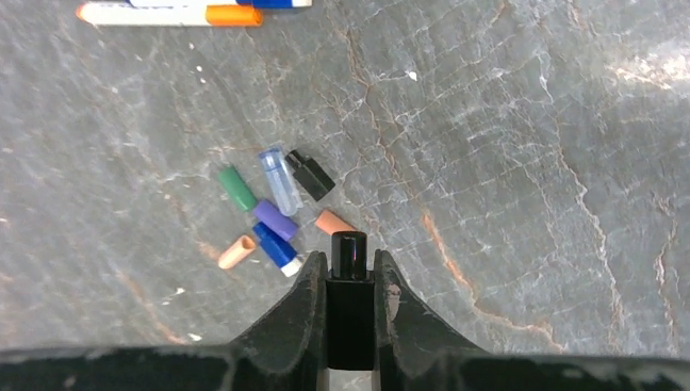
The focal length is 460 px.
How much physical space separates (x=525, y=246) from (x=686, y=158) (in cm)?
8.9

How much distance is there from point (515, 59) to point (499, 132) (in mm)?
38

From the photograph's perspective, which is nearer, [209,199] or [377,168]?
[377,168]

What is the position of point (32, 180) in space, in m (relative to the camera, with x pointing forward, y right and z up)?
(0.380, -0.255, 0.012)

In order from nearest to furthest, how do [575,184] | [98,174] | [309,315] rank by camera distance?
[309,315] < [575,184] < [98,174]

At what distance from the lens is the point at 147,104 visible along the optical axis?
309mm

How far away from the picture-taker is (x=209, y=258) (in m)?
0.348

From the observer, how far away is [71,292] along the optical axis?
16.78 inches

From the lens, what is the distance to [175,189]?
331 millimetres

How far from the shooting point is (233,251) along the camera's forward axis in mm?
325

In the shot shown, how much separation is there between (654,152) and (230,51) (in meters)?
0.233

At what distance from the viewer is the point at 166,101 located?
30.3 centimetres

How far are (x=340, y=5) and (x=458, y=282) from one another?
0.575 ft

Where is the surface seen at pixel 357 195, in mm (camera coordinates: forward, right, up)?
(283, 8, 0)

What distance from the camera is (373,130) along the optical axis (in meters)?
0.263

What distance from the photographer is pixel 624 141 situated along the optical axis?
220mm

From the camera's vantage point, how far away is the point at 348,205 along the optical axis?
28.8cm

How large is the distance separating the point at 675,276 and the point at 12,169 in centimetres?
47.7

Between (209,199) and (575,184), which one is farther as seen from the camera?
(209,199)

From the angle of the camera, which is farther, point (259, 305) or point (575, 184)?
point (259, 305)

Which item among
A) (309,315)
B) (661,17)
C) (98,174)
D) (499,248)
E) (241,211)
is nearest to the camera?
(309,315)

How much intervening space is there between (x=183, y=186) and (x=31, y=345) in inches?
12.61

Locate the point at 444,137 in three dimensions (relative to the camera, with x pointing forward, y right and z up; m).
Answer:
(0.250, 0.054, 0.031)
